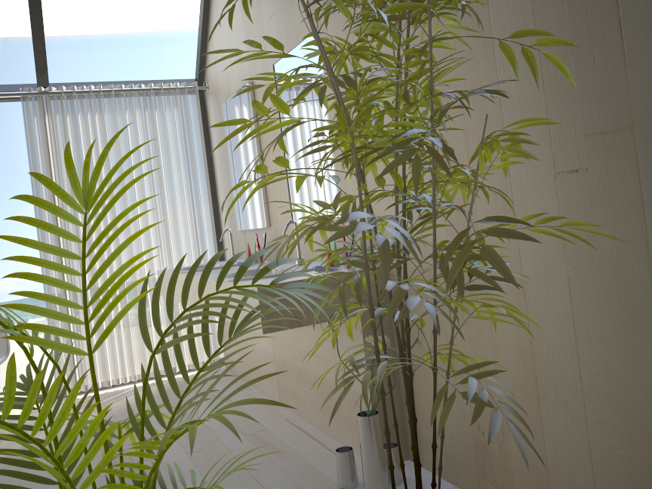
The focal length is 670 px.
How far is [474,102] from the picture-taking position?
1984mm

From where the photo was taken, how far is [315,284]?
1359 mm

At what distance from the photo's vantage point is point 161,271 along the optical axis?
14.8 feet

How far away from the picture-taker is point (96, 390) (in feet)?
3.72

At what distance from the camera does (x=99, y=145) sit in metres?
4.61

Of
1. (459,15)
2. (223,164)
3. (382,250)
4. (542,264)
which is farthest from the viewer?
(223,164)

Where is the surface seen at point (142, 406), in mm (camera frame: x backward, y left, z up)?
(-1194, 322, -283)

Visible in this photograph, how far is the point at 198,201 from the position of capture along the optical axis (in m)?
4.87

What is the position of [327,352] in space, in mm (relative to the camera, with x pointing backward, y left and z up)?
(-2993, -5, -475)

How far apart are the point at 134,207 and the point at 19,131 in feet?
47.0

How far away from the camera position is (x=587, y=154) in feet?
5.26

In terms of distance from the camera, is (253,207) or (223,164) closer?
(253,207)

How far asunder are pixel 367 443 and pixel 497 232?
1.40 m

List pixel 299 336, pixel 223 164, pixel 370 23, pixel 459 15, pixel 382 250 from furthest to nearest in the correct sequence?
pixel 223 164 > pixel 299 336 > pixel 459 15 > pixel 370 23 > pixel 382 250

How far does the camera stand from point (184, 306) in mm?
1234

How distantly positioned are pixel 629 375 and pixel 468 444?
2.68ft

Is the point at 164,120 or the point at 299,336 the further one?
the point at 164,120

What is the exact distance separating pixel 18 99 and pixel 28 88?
0.14m

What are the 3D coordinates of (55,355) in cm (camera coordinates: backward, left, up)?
(-125, 50, -20)

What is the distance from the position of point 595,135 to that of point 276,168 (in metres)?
2.34

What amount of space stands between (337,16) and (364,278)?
1543 millimetres

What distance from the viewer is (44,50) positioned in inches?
173
